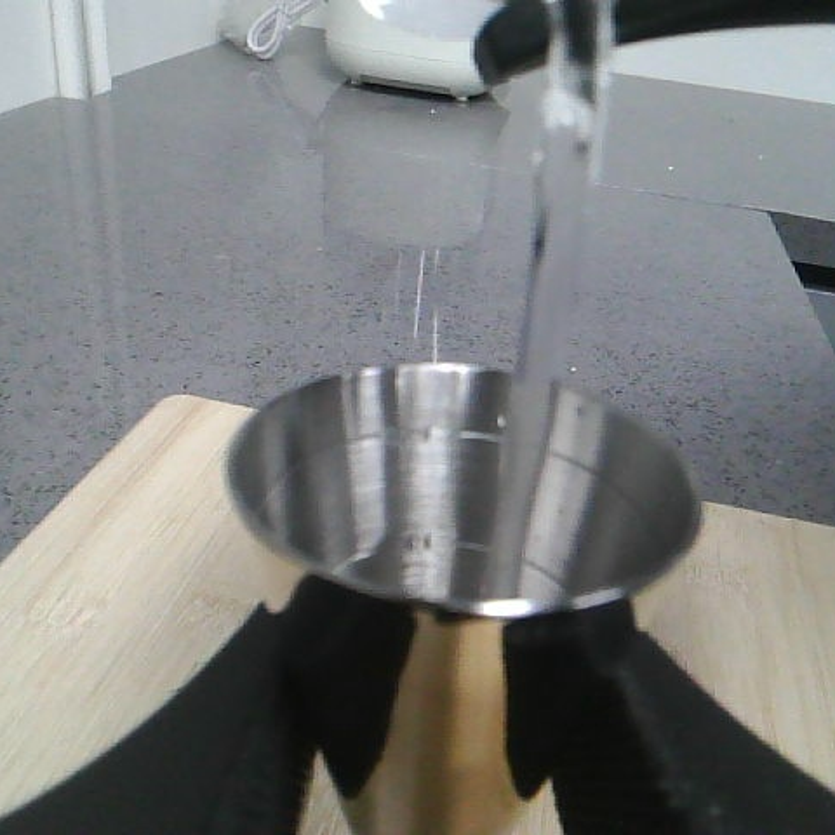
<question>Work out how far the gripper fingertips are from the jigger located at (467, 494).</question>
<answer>20 millimetres</answer>
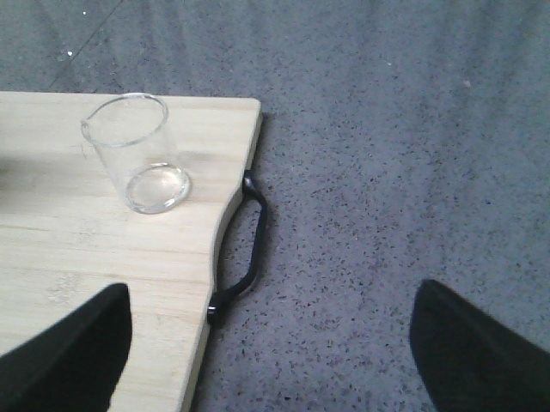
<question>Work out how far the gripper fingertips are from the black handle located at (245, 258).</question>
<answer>144 millimetres</answer>
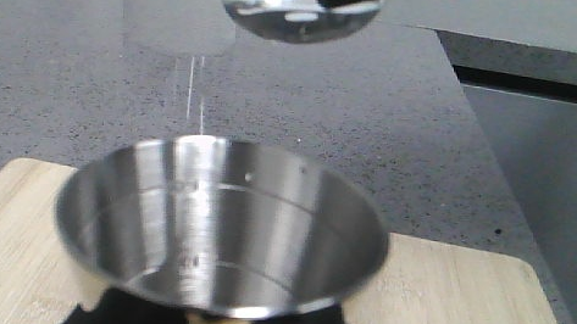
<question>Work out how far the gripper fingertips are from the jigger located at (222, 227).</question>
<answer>20 millimetres</answer>
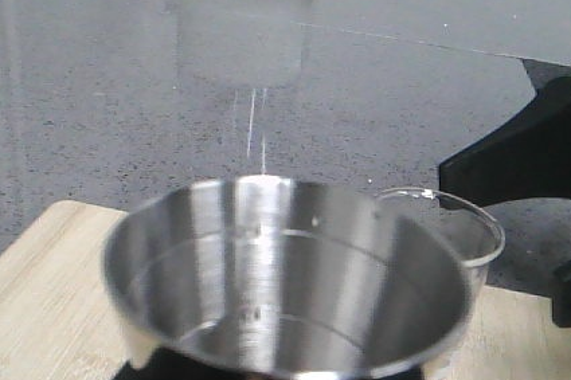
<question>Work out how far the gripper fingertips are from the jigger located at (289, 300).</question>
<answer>16 millimetres</answer>
